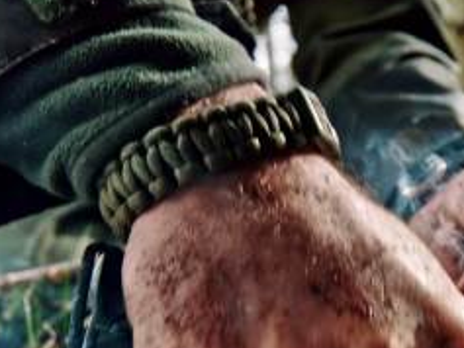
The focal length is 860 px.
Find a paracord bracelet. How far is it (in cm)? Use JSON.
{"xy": [210, 151], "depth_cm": 26.2}
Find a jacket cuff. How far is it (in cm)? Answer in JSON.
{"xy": [83, 92], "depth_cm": 28.3}
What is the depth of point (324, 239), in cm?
24.9
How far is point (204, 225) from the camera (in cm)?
25.4
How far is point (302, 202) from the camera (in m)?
0.258
